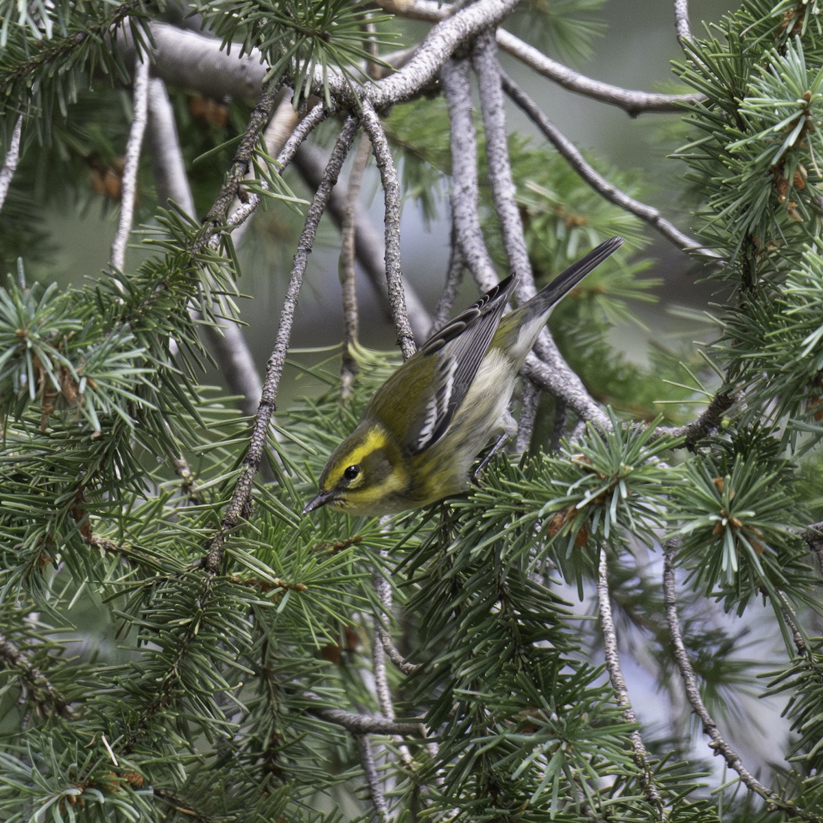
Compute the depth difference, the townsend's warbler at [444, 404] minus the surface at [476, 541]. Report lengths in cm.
Relative to the camera, the townsend's warbler at [444, 404] is deeper than the surface at [476, 541] by 10.2 centimetres.
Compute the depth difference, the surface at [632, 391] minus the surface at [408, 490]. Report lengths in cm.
Relative to the camera, the surface at [632, 391] is deeper than the surface at [408, 490] by 9.3 centimetres.
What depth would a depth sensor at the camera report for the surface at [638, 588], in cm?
The depth of the surface at [638, 588] is 42.0 centimetres.
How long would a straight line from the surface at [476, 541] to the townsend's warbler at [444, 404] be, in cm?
The direct distance between the surface at [476, 541] and the townsend's warbler at [444, 404] works out to 10.8 centimetres.
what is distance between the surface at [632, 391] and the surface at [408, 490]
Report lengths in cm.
As the crow flies, the surface at [632, 391] to the surface at [408, 490] is 12.9 centimetres.
